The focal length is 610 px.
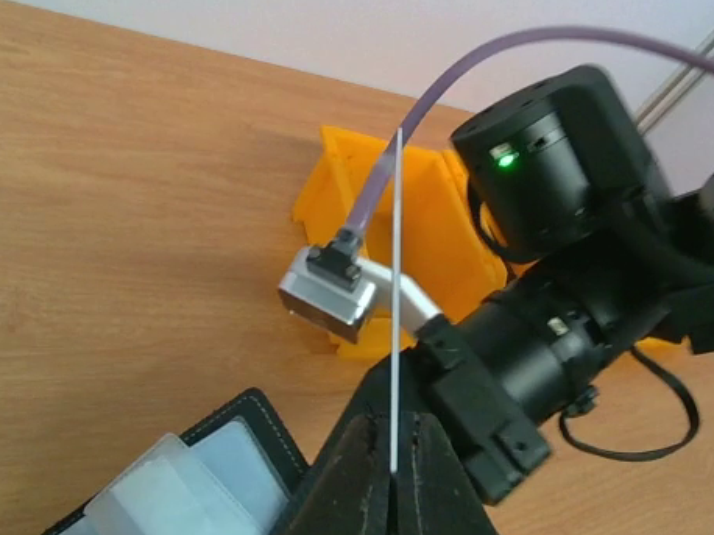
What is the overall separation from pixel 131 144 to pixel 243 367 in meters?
0.208

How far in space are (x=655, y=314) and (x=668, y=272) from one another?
3.4 cm

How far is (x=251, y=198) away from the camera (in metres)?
0.509

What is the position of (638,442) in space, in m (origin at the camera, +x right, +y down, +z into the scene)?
(0.252, 0.156, 0.541)

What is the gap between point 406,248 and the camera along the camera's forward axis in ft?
1.823

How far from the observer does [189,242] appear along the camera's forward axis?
1.482ft

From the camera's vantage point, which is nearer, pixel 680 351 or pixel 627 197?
pixel 627 197

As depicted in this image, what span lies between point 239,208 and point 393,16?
0.303 meters

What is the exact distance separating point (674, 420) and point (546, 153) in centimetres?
46.3

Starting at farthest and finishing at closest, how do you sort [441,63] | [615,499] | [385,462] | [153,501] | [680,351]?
[441,63]
[680,351]
[615,499]
[153,501]
[385,462]

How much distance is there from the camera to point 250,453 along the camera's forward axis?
252 millimetres

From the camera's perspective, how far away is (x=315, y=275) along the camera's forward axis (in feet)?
0.885

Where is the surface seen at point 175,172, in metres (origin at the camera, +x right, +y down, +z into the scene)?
(-0.144, -0.076, 0.489)

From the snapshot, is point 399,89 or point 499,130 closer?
point 499,130

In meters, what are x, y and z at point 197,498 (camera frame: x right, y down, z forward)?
(-0.057, 0.083, 0.228)

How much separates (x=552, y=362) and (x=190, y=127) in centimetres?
39.5

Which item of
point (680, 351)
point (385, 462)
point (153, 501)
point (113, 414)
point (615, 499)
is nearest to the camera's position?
point (385, 462)

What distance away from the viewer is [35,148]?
441mm

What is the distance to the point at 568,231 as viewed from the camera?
24.4 cm

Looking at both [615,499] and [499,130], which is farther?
[615,499]

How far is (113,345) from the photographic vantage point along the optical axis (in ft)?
1.239

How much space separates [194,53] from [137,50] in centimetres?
5.6

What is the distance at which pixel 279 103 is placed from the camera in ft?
2.002
